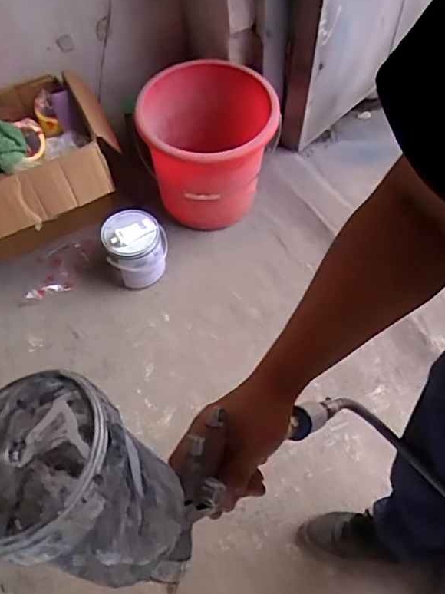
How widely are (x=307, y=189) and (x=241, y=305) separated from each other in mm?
528

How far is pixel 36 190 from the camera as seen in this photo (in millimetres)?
1384

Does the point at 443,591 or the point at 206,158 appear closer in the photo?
the point at 443,591

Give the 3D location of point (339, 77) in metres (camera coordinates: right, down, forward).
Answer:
(0.369, -0.694, 1.777)

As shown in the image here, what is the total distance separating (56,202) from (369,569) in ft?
3.742

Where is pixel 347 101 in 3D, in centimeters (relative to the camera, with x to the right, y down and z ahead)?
(44.0, -68.5, 197.0)

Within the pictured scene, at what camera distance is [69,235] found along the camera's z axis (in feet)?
5.393

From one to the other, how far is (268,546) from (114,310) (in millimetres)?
786

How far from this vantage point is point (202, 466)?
0.414 meters

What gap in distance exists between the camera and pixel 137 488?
29.0 centimetres

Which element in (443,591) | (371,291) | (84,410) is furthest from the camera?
(443,591)

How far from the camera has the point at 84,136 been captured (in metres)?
1.536

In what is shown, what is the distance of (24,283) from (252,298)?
27.25 inches

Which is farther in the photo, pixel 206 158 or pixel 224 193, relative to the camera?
pixel 224 193

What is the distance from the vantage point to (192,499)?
1.349 feet

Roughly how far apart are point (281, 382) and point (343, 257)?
0.124m

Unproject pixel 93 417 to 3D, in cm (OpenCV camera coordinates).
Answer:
(-6.5, 6.0, 26.5)

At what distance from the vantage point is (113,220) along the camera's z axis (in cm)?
150.9

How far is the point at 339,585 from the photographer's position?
110.5 centimetres

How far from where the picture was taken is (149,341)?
1501 mm

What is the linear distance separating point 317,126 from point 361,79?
231 mm

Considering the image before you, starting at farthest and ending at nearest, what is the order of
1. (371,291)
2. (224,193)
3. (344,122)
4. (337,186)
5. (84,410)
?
(344,122) > (337,186) > (224,193) > (371,291) > (84,410)
